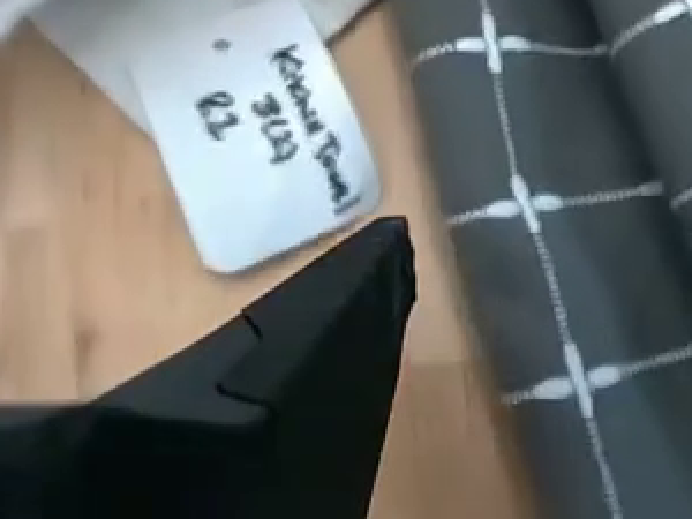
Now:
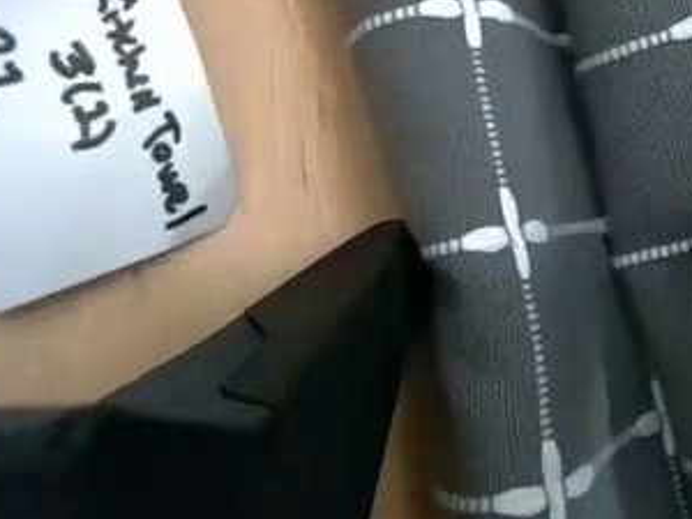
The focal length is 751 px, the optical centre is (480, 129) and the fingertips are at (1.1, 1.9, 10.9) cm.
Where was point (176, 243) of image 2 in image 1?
[343, 223]
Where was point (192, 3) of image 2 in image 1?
[341, 57]
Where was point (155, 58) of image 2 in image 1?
[318, 98]
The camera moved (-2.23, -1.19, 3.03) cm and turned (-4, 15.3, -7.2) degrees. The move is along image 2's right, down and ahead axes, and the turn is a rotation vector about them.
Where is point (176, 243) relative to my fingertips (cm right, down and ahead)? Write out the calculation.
Same point in image 1: (343, 223)
Lens distortion: small
Corrected for the turn = (343, 223) rotated by (4, -15.3, 7.2) degrees = (113, 143)
Parallax in y = 143 − 243 = -100 px
Pixels from centre = 143 − 129 = 14 px
Depth = (focal length × move down − pixels from centre × move ahead) ÷ parallax = (751 × (-1.19) − 14 × 3.03) ÷ (-100) = (-893.69 − 42.42) ÷ (-100) = -936.11 ÷ (-100) = 9.4 cm
Right of the camera = (x − centre x) × depth ÷ focal length = (176 − 480) × 9.4 ÷ 751 = -3.8 cm
Down from the camera = (y − centre y) × depth ÷ focal length = (243 − 129) × 9.4 ÷ 751 = 1.4 cm
Offset = (right, down, depth) − fingertips = (-3.8, 1.4, 9.4) − (1.1, 1.9, 10.9) = (-4.9, -0.5, -1.5) cm
Between the fingers? maybe
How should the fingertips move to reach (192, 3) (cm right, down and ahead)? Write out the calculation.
Same point in image 1: (341, 57)
Lens distortion: small
Corrected for the turn = (341, 57) rotated by (4, -15.3, 7.2) degrees = (130, -38)
Parallax in x = 130 − 192 = -62 px
Pixels from centre = 130 − 480 = -350 px
Depth = (focal length × move right − pixels from centre × move ahead) ÷ parallax = (751 × (-2.23) − (-350) × 3.03) ÷ (-62) = (-1674.73 − (-1060.5)) ÷ (-62) = -614.23 ÷ (-62) = 9.9 cm
Right of the camera = (x − centre x) × depth ÷ focal length = (192 − 480) × 9.9 ÷ 751 = -3.8 cm
Down from the camera = (y − centre y) × depth ÷ focal length = (3 − 129) × 9.9 ÷ 751 = -1.7 cm
Offset = (right, down, depth) − fingertips = (-3.8, -1.7, 9.9) − (1.1, 1.9, 10.9) = (-4.9, -3.6, -1.0) cm
Between the fingers? no
